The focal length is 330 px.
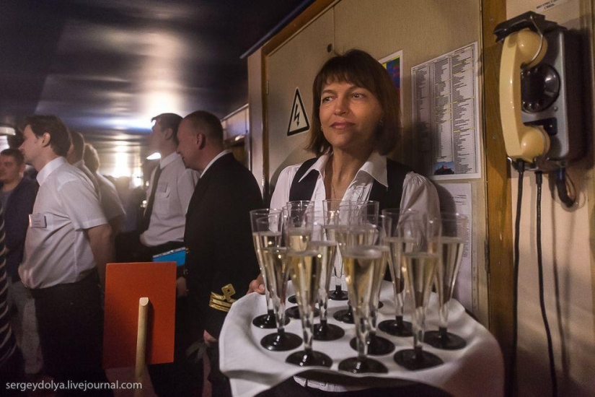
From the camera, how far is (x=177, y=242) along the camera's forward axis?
69.6 inches

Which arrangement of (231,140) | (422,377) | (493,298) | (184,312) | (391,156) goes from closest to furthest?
(422,377), (493,298), (391,156), (184,312), (231,140)

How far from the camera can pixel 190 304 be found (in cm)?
176

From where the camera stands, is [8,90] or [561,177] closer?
[561,177]

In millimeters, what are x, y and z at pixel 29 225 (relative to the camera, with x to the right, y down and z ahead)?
(-1230, 124, 1498)

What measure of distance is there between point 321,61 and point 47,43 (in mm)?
1413

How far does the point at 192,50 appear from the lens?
1.93 meters

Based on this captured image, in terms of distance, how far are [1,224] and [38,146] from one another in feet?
1.26

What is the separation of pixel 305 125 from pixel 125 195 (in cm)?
106

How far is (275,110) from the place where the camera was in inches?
91.3

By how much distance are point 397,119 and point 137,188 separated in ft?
4.37

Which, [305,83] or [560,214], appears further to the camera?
[305,83]

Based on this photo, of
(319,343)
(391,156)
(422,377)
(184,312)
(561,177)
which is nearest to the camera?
(422,377)

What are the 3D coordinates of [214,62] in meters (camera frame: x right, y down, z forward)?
(-0.54, -0.88, 2.11)

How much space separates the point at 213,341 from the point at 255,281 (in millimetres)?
891

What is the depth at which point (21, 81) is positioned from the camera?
156 centimetres

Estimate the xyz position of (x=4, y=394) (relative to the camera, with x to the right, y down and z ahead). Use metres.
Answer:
(-1.34, 0.89, 1.49)

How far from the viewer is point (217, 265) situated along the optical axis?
1.79 metres

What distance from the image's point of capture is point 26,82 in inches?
61.7

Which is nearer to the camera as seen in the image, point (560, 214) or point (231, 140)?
point (560, 214)

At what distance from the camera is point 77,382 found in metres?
1.58

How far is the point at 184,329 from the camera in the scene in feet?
5.73

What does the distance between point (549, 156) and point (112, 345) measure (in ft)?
5.68
